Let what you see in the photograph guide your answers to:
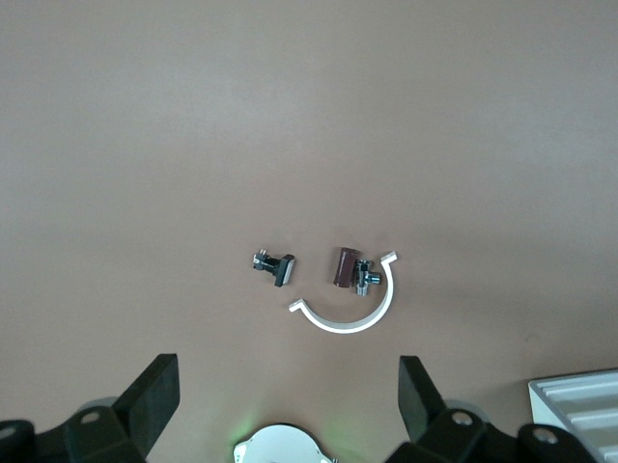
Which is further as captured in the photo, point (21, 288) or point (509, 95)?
point (21, 288)

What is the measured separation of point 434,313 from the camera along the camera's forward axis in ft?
2.07

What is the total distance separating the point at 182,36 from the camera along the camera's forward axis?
1.898ft

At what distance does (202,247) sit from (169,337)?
185 millimetres

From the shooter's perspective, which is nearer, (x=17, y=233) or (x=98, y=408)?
(x=98, y=408)

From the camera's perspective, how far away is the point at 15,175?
25.53 inches

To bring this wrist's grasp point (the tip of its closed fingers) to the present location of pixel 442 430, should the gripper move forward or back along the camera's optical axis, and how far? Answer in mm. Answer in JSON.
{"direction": "back", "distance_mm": 61}

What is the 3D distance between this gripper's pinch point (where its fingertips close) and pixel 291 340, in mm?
514

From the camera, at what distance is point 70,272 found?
0.68 metres

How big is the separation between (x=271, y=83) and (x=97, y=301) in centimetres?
49.9

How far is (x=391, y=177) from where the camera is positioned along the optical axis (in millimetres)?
593

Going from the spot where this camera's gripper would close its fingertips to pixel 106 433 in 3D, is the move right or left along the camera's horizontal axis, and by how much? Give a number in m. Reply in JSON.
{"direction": "left", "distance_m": 0.046}

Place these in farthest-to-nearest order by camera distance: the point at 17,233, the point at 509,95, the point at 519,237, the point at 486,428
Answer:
the point at 17,233 → the point at 519,237 → the point at 509,95 → the point at 486,428

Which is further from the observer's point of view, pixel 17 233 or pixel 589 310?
pixel 17 233

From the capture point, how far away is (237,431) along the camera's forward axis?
0.71m

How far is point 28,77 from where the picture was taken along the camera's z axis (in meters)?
0.61

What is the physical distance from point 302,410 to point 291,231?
336 mm

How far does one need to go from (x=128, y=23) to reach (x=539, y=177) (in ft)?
2.24

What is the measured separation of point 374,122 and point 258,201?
223 millimetres

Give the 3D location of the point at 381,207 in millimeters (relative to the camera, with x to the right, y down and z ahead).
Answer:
(112, -45, 603)

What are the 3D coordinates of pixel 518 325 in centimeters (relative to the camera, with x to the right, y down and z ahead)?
(34.4, 15.0, 62.1)

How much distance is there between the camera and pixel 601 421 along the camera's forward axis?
0.54 meters

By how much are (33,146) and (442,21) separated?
694mm

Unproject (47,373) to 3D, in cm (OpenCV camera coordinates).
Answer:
(-51.6, 27.0, 72.4)

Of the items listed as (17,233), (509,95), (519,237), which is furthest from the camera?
(17,233)

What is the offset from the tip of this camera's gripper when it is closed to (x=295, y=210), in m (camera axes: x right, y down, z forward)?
(-0.016, -0.103, 0.453)

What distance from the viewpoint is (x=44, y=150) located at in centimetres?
63.5
